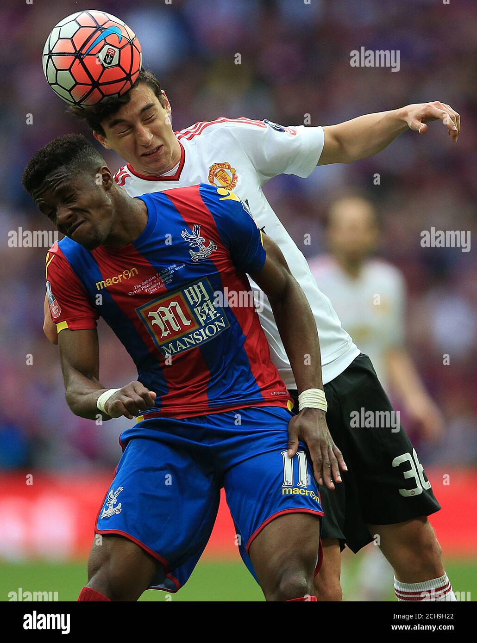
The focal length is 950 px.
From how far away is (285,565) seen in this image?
133 inches

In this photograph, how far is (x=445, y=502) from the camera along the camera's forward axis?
27.5 ft

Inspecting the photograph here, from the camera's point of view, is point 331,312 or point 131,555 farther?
point 331,312

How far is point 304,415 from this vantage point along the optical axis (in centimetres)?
379

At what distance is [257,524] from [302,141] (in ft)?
5.99

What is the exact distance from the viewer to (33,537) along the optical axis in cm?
798

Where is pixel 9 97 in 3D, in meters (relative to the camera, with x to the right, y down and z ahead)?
(-2.71, -2.66, 11.27)

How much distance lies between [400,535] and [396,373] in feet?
8.43

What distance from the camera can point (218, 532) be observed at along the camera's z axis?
8.16 metres

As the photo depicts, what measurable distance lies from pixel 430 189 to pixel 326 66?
80.6 inches

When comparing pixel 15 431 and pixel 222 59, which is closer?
pixel 15 431

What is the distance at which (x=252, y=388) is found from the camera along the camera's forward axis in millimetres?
3820

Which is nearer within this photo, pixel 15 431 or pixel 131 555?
pixel 131 555

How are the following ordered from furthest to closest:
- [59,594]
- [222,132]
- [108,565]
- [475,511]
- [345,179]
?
[345,179] > [475,511] > [59,594] > [222,132] > [108,565]

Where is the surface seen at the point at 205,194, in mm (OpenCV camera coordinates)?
(-135, -522, 3896)

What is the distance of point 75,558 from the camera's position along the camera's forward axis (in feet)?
25.0

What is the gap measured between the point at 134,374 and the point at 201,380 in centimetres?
640

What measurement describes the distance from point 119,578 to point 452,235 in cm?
859

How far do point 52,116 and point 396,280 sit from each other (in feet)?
19.3

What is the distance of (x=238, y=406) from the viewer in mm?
3771

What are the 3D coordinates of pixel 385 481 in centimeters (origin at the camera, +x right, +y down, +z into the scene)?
(68, 74, 438)

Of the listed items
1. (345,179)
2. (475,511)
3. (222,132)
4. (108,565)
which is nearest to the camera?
(108,565)

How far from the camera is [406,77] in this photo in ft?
37.9
